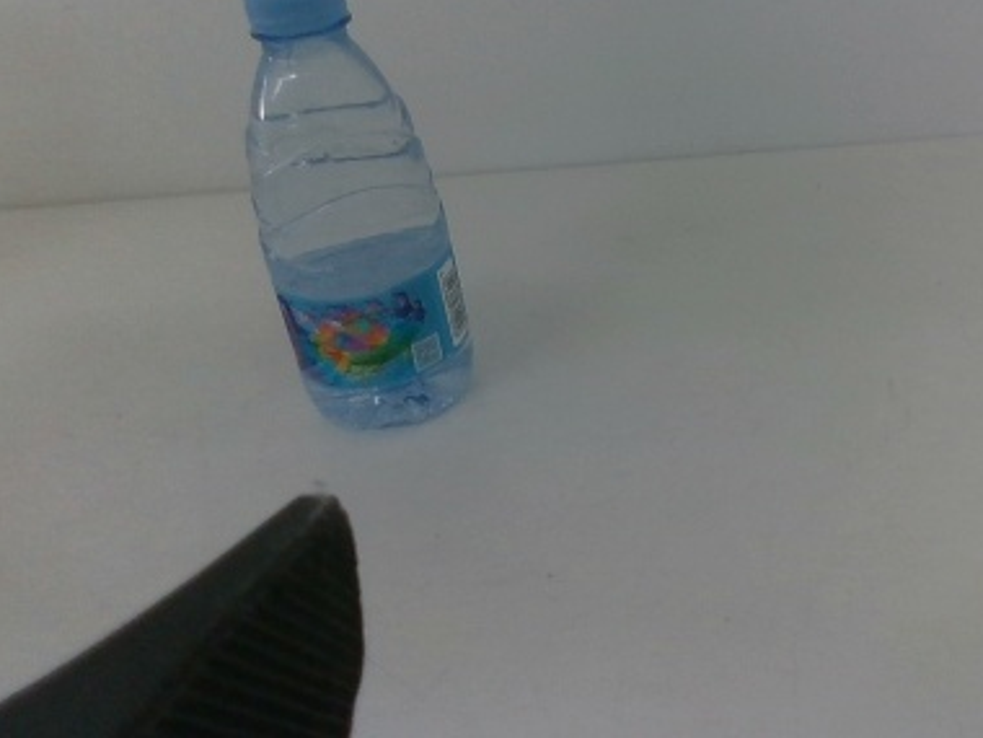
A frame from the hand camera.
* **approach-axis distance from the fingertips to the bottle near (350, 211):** 29 centimetres.
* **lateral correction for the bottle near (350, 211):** Left: 11 centimetres.
